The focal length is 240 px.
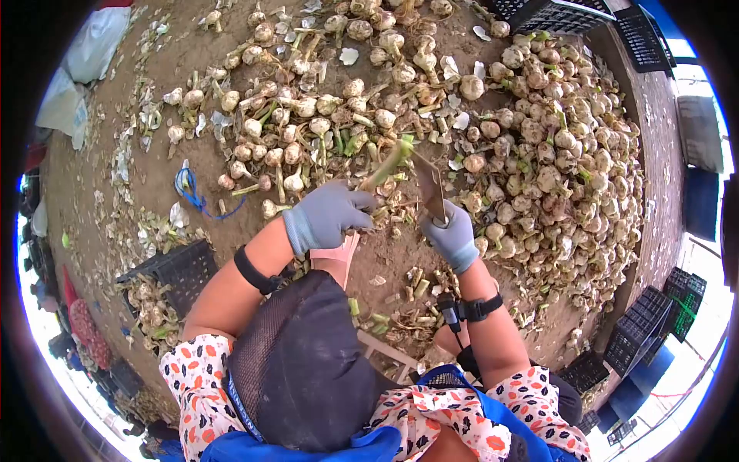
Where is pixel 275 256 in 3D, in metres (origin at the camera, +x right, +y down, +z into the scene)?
(-0.139, 0.031, 0.294)

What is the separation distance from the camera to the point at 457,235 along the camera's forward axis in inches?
14.04

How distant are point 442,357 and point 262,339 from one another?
28.39 inches

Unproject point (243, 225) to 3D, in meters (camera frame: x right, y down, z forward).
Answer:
(-0.369, -0.022, 0.564)

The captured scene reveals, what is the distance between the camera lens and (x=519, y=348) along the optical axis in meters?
0.31

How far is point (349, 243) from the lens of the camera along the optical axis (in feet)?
1.75

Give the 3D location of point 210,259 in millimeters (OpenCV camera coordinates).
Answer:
(-487, 75, 547)

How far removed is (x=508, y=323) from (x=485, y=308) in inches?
1.92

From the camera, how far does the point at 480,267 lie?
0.36 meters

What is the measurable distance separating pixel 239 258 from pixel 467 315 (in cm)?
36.1

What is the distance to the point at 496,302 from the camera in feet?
1.13

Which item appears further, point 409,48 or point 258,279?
point 409,48

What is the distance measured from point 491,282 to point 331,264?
326 mm

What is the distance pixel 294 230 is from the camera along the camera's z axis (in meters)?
0.30

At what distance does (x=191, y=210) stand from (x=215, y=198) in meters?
0.10

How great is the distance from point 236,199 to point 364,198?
1.352 feet

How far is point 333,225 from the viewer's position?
31.7 centimetres

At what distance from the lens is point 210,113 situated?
46.4 centimetres

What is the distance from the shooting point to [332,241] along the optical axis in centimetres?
32.9
